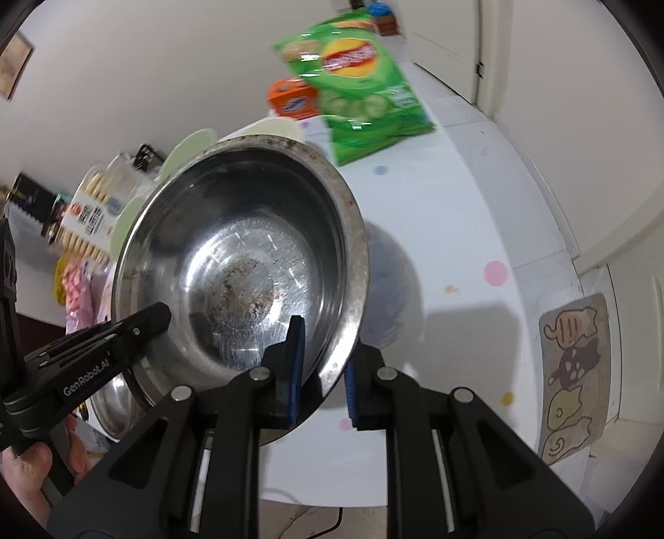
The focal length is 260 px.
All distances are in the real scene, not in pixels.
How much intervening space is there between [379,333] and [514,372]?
5.39 inches

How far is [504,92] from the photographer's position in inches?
30.86

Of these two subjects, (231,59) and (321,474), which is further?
(231,59)

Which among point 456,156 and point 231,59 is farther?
point 231,59

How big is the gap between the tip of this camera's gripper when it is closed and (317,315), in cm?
1.3

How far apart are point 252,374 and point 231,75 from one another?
1.013 metres

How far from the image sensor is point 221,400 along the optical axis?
0.068 metres

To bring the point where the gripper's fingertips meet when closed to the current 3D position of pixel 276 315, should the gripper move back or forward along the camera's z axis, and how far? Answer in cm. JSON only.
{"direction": "forward", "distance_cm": 2.5}

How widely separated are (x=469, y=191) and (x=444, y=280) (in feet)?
0.337

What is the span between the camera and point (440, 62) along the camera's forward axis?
3.500 feet

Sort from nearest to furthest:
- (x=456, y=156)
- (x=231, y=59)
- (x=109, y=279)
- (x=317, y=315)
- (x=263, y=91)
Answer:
1. (x=317, y=315)
2. (x=456, y=156)
3. (x=109, y=279)
4. (x=231, y=59)
5. (x=263, y=91)

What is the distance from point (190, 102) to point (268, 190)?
0.979 meters

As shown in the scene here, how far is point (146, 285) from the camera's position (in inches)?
6.22

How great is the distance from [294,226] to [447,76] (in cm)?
165.2

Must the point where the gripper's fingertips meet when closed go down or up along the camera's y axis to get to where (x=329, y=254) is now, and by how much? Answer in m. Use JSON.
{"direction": "up", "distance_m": 0.040}

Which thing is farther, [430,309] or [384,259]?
[384,259]

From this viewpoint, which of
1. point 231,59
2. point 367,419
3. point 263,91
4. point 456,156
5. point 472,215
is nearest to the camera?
point 367,419

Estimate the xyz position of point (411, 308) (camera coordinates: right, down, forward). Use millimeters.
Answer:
(80, 43, 214)

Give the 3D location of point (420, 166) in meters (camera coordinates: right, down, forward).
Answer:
(0.111, -0.106, 0.256)

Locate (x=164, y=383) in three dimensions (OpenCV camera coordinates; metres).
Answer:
(-0.101, 0.079, 0.127)

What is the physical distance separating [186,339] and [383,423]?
15.1cm

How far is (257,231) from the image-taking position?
0.563 ft

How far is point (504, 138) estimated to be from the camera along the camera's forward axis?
0.953 m

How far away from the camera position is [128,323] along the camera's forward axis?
0.131 metres

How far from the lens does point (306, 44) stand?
0.218 m

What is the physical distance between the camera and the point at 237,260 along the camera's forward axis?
0.565ft

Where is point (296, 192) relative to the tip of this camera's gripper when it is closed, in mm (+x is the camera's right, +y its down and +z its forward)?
(-15, -76, 13)
